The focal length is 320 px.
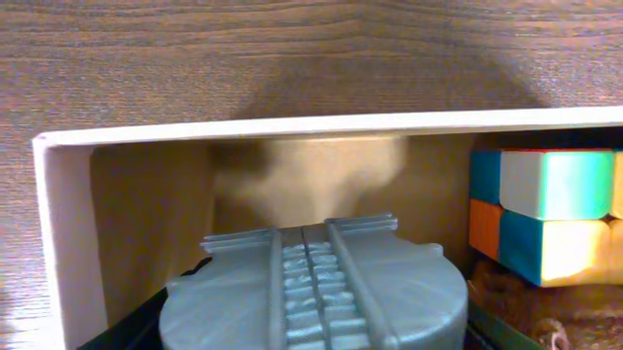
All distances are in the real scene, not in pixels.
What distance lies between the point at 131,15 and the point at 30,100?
0.07 m

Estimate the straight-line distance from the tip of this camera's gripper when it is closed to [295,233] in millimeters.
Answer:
17

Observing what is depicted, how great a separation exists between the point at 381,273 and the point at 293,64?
0.12m

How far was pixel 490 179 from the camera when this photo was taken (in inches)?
5.49

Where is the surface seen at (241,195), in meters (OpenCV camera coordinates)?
(-0.036, 0.010, 0.162)

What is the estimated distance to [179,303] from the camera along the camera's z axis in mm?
69

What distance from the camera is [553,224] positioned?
110 millimetres

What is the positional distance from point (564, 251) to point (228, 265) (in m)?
0.12

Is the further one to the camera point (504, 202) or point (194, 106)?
point (194, 106)

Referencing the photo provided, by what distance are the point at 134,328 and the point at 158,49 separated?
14.0 cm

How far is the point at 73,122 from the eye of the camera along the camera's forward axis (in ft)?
0.52

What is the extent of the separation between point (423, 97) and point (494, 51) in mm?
42

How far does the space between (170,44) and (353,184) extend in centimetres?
11.5

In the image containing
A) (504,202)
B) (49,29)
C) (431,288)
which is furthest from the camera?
(49,29)

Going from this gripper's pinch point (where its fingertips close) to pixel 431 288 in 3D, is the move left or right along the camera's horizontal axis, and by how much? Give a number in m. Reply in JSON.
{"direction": "right", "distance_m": 0.027}

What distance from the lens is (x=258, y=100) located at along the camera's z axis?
15.9 centimetres

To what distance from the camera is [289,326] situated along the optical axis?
6.4 cm

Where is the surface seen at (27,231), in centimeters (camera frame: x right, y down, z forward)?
(-15.1, 3.0, 16.5)

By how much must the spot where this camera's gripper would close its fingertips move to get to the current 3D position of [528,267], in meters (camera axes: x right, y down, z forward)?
(0.082, 0.001, 0.023)

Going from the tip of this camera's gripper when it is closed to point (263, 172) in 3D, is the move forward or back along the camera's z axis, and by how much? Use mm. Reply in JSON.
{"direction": "forward", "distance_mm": 66}

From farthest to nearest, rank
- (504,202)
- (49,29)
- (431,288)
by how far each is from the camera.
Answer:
(49,29) > (504,202) > (431,288)

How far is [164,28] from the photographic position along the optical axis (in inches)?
6.13

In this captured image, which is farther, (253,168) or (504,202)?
(253,168)

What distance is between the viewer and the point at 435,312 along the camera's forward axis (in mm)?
62

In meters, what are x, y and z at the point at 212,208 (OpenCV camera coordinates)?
(-0.052, 0.017, 0.163)

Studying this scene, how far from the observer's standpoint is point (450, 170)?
0.525ft
